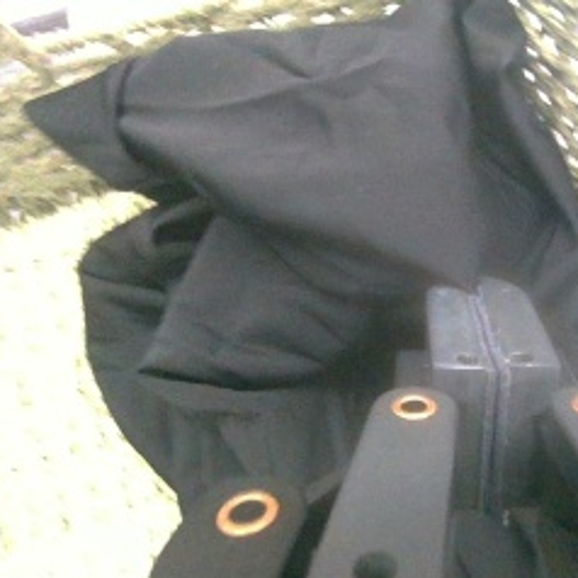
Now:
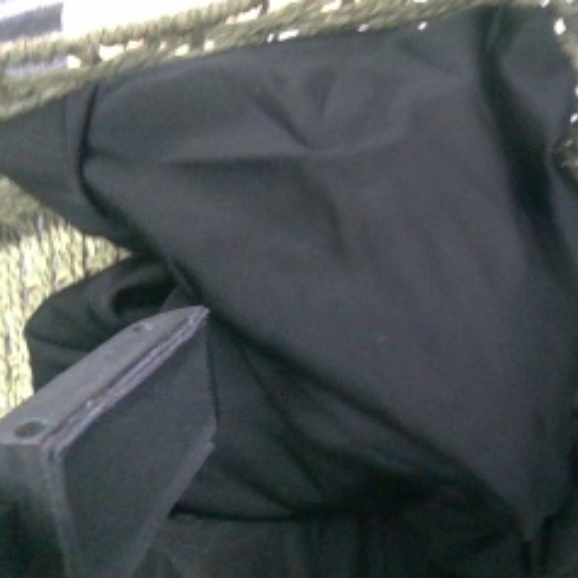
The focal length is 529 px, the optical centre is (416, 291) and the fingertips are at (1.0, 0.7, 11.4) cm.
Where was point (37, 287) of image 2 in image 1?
[74, 250]
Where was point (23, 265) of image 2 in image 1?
[60, 233]
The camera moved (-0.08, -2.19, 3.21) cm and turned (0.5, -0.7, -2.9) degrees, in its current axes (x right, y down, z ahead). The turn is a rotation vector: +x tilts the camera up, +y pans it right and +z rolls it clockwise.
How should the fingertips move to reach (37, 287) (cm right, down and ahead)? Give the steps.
Match in image 1: (74, 250)
Lens distortion: small
Without the rotation = (74, 250) rotated by (-0.5, 0.7, 2.9) degrees = (86, 238)
Parallax in x = 86 - 37 = 49 px
Pixels from centre = 86 - 416 = -330 px
Depth = (focal length * move right - pixels from centre * move ahead) / parallax = (529 * (-0.08) - (-330) * 3.21) / 49 = (-42.32 - (-1059.3)) / 49 = 1016.98 / 49 = 20.8 cm
Right of the camera = (x - centre x) * depth / focal length = (37 - 416) * 20.8 / 529 = -14.9 cm
Down from the camera = (y - centre y) * depth / focal length = (287 - 291) * 20.8 / 529 = -0.2 cm
From the fingertips = (right, down, depth) - fingertips = (-14.9, -0.2, 20.8) - (1.0, 0.7, 11.4) = (-15.9, -0.9, 9.4) cm
Between the fingers? no
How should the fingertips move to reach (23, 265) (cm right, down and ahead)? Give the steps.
Match in image 1: (60, 233)
Lens distortion: small
Without the rotation = (60, 233) rotated by (-0.5, 0.7, 2.9) degrees = (73, 221)
Parallax in x = 73 - 23 = 50 px
Pixels from centre = 73 - 416 = -343 px
Depth = (focal length * move right - pixels from centre * move ahead) / parallax = (529 * (-0.08) - (-343) * 3.21) / 50 = (-42.32 - (-1101.03)) / 50 = 1058.71 / 50 = 21.2 cm
Right of the camera ≈ -15.9 cm
Down from the camera ≈ -1.1 cm
From the fingertips = (right, down, depth) - fingertips = (-15.9, -1.1, 21.2) - (1.0, 0.7, 11.4) = (-16.9, -1.8, 9.8) cm
Between the fingers? no
